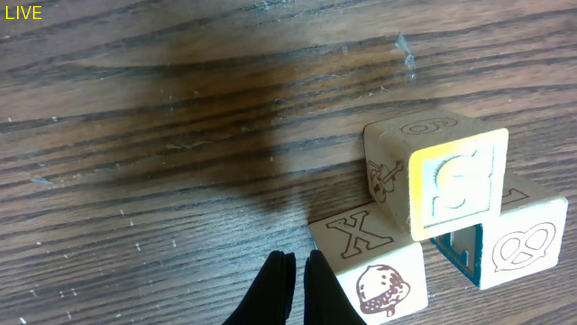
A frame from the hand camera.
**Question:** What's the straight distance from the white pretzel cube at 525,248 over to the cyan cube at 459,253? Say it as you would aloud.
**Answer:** two centimetres

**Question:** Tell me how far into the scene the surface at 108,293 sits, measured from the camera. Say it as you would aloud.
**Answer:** eleven centimetres

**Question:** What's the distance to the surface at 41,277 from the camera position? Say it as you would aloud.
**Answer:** eleven centimetres

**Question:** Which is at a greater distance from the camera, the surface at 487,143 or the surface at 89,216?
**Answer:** the surface at 89,216

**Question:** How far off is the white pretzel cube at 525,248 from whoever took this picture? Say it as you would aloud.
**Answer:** ten centimetres

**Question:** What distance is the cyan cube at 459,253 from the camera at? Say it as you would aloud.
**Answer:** eleven centimetres

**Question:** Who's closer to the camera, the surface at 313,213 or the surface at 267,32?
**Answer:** the surface at 267,32

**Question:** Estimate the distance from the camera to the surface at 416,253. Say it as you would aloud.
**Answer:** nine centimetres

